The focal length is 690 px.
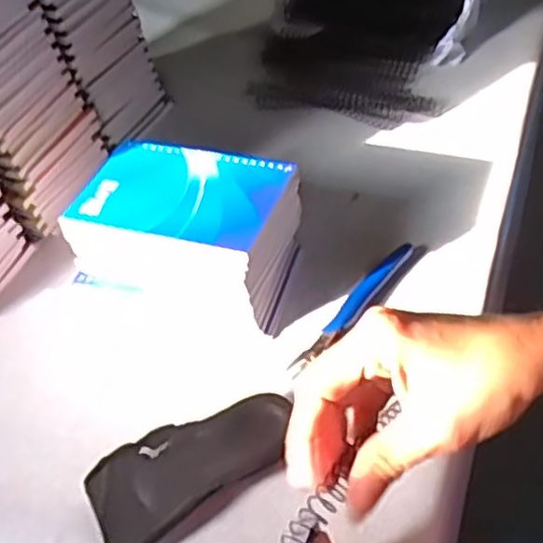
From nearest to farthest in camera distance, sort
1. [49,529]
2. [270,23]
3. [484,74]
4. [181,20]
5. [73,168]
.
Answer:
1. [49,529]
2. [73,168]
3. [484,74]
4. [270,23]
5. [181,20]

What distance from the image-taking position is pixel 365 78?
0.63m

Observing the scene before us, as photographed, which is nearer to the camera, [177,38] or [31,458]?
[31,458]

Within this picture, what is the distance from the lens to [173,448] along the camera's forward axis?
402mm

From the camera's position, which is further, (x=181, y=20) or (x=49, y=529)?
(x=181, y=20)

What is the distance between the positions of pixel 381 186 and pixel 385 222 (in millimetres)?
40

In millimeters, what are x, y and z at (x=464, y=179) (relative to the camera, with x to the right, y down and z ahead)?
(152, -73, 529)

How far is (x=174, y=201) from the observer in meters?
0.43

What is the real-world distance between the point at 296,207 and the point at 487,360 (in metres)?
0.20

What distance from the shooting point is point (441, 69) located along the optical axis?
0.62 meters

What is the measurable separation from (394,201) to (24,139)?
0.28m

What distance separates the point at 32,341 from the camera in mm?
487

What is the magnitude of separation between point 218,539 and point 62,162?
0.31 m

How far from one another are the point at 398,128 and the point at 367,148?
0.110 feet

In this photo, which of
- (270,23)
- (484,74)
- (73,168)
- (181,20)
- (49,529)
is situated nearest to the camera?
(49,529)

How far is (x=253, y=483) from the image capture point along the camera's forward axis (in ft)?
1.27

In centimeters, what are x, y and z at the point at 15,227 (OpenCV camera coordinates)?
(-19.1, -3.4, 52.9)

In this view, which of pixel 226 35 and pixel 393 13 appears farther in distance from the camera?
pixel 226 35

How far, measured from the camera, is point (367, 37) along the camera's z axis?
2.140 feet

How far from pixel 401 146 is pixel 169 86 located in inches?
9.43

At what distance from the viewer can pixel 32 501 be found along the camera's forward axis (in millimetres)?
414

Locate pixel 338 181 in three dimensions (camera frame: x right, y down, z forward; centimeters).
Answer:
(5.4, -7.2, 54.2)

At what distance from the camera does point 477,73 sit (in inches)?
24.23
